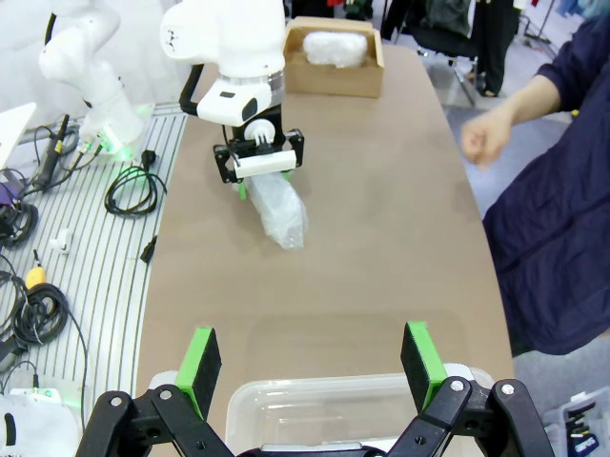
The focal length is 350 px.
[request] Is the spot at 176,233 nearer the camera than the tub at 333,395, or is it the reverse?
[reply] tub at 333,395
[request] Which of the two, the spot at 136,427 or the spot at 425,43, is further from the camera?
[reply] spot at 425,43
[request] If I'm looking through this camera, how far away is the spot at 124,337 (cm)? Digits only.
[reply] 63.0
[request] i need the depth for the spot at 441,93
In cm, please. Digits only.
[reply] 221.7
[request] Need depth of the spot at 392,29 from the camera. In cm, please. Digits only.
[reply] 217.0
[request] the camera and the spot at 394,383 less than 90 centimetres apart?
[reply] yes
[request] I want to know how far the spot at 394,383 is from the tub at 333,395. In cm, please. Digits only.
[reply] 8.3
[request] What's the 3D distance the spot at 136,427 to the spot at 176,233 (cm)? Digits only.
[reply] 54.2
